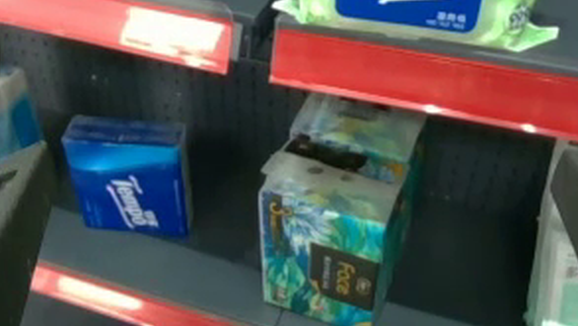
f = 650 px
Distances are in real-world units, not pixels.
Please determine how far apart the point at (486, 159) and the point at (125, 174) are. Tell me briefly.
My estimate is 461 mm.

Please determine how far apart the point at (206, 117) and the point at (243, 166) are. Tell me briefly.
My estimate is 92 mm.

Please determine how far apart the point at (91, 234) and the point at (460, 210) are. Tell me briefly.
My estimate is 504 mm.

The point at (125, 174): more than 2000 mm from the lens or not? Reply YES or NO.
NO

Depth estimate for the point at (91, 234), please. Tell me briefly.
I'd say 857 mm.

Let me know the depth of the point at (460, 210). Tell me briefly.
It's about 892 mm away.

